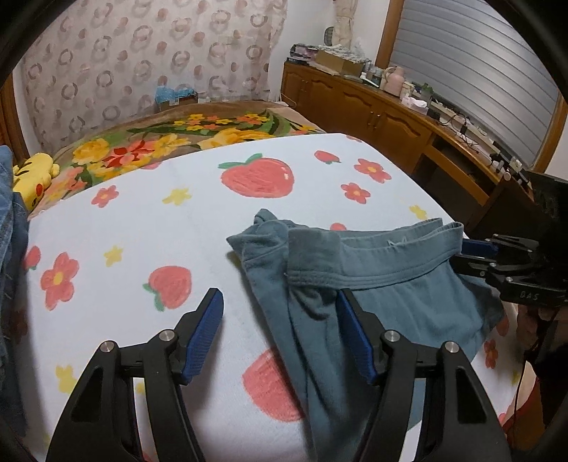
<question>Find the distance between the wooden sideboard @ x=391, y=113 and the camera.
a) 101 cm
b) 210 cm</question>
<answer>a</answer>
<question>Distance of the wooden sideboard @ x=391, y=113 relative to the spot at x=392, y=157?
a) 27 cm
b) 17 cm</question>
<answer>a</answer>
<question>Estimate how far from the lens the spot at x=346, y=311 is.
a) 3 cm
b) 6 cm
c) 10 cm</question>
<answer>c</answer>
